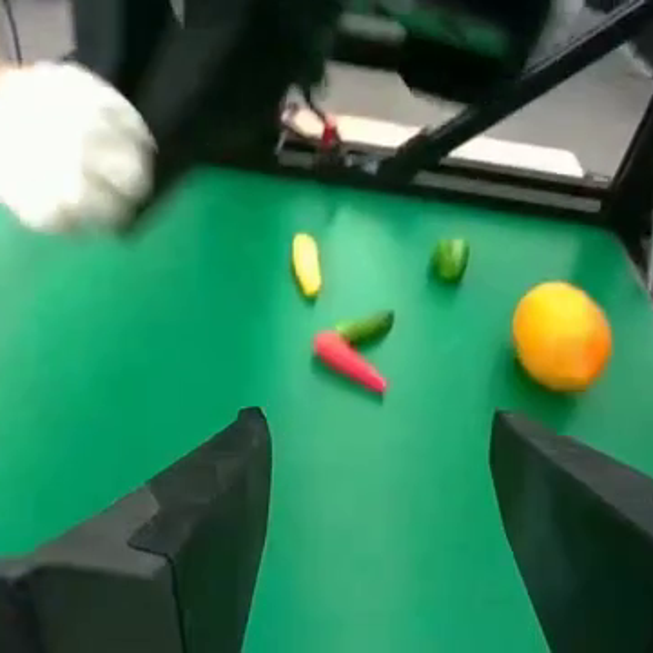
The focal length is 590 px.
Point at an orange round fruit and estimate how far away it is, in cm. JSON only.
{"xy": [561, 325], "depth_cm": 35.2}
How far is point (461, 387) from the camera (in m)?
0.369
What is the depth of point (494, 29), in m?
0.146
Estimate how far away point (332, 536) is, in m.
0.282
